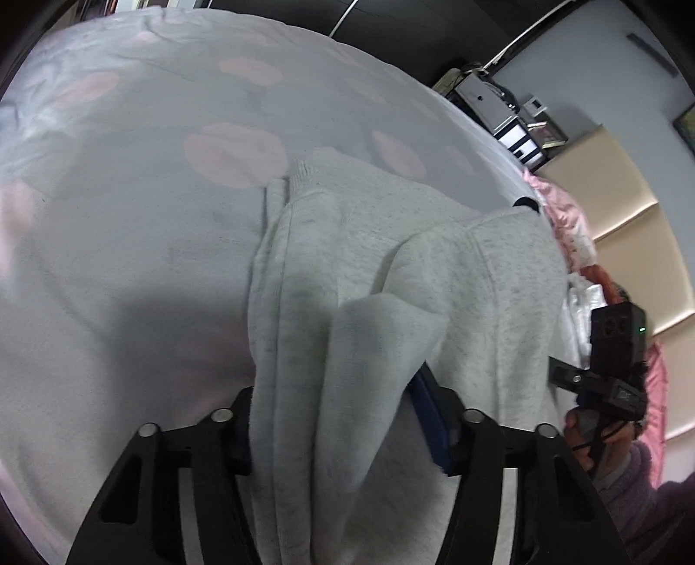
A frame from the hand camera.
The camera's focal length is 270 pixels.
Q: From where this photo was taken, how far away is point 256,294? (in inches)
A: ~4.6 in.
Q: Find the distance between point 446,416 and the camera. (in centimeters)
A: ~7.6 cm.
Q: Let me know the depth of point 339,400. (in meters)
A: ~0.084 m.
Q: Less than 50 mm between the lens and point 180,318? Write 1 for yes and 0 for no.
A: 0
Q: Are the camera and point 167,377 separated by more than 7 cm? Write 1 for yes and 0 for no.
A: 1
